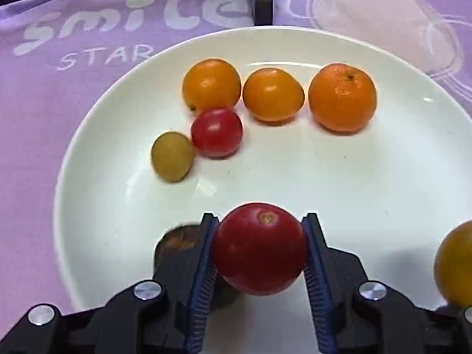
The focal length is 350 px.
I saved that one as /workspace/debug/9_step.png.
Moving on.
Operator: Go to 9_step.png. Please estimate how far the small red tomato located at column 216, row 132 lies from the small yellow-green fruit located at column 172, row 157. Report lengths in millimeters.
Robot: 29 mm or so.
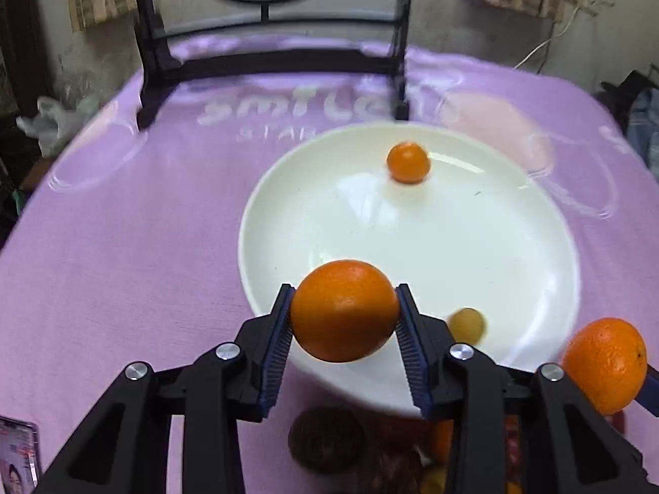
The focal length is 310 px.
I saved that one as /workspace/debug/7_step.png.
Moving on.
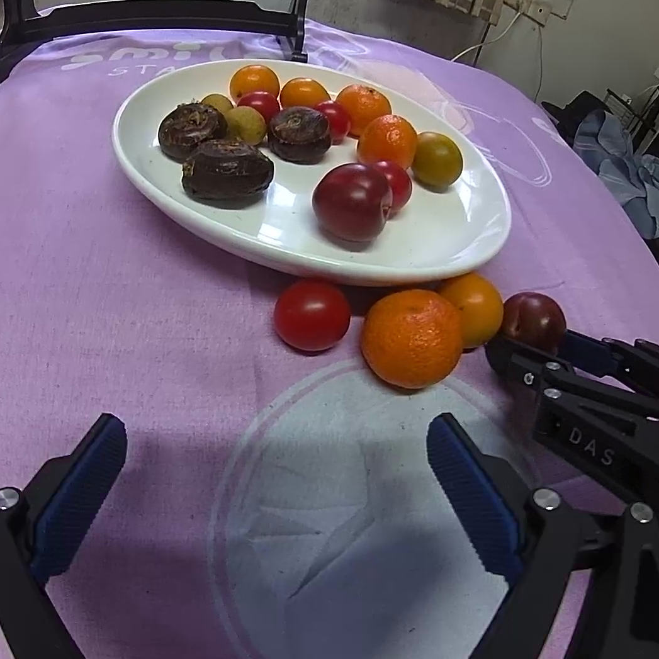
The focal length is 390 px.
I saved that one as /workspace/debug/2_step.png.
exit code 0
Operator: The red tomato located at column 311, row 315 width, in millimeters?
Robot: 31 mm, roughly.
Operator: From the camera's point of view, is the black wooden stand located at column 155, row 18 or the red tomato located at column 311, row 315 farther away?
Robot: The farther one is the black wooden stand.
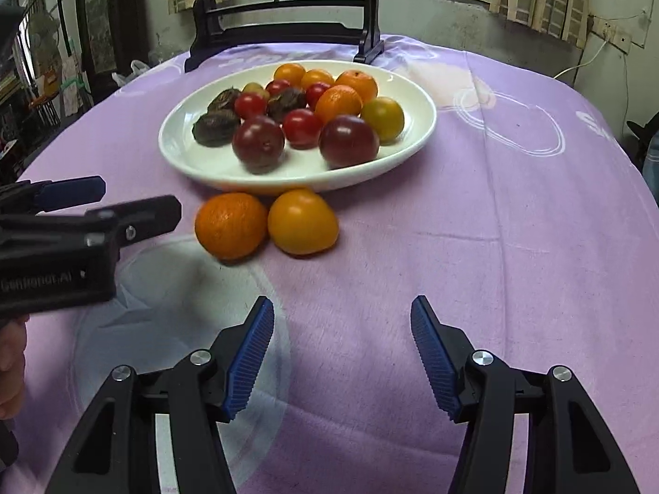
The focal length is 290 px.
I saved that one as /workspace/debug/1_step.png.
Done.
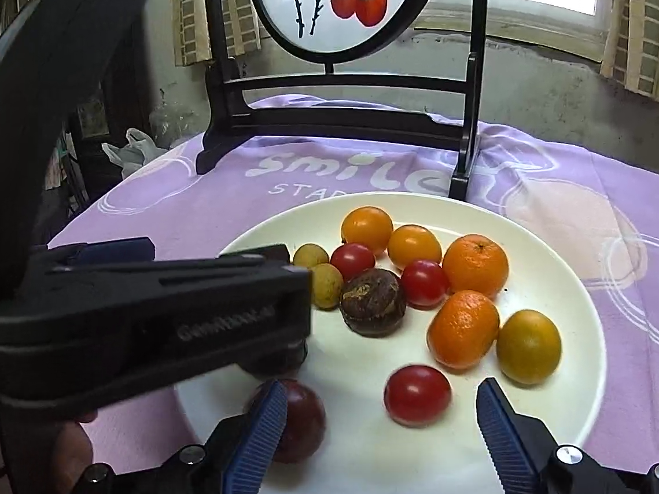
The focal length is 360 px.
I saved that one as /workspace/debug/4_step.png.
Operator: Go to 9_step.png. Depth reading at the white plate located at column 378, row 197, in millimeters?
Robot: Looks like 202 mm.
